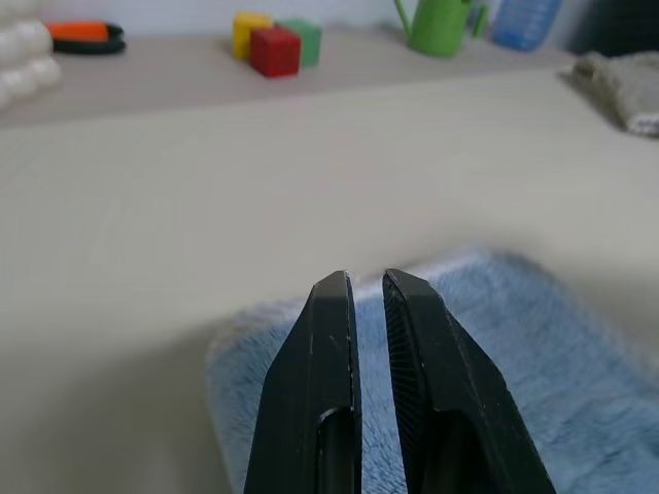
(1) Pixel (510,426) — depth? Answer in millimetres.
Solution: Relative to the camera, pixel (510,426) sits at a depth of 58mm.
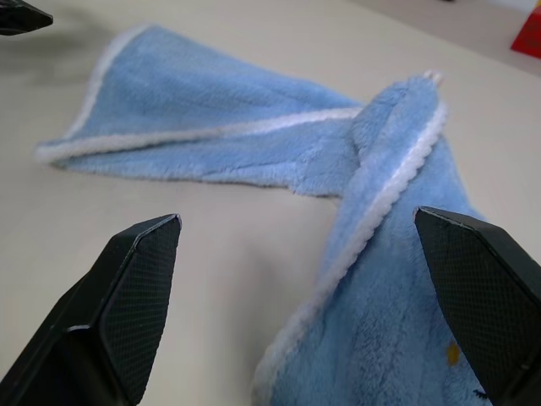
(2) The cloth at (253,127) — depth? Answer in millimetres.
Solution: Relative to the camera, the cloth at (253,127) sits at a depth of 223mm.
